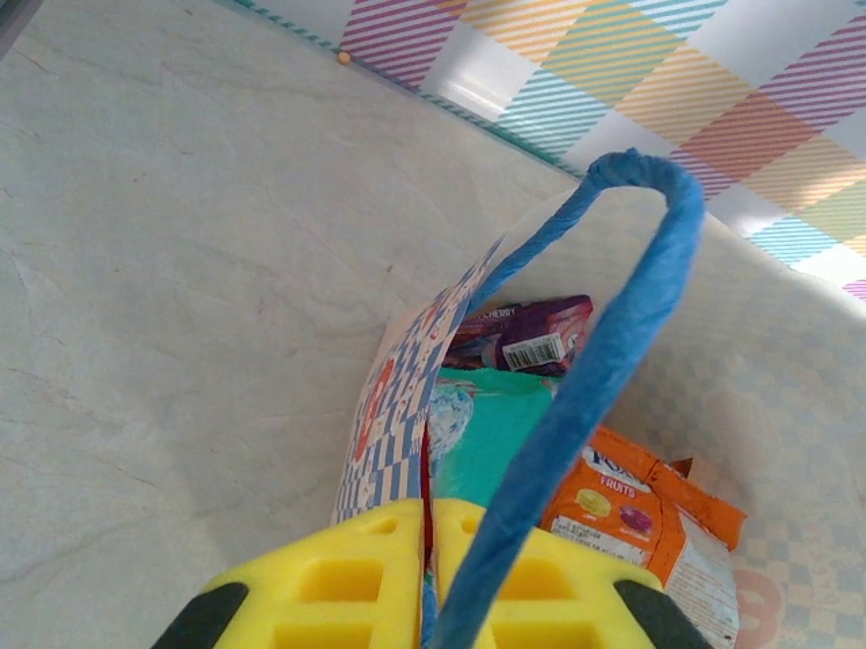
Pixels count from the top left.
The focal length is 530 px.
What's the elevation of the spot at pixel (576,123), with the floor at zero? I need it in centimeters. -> 4.5 centimetres
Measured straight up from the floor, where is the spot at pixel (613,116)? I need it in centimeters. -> 7.3 centimetres
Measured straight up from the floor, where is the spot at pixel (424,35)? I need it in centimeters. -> 4.8 centimetres
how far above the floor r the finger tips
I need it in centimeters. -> 30.0 centimetres
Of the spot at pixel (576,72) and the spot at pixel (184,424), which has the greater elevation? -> the spot at pixel (576,72)
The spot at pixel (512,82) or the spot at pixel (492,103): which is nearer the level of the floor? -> the spot at pixel (492,103)
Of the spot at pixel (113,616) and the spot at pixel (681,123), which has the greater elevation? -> the spot at pixel (681,123)
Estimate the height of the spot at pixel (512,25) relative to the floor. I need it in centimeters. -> 10.0 centimetres
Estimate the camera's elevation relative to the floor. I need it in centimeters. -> 39.0 centimetres
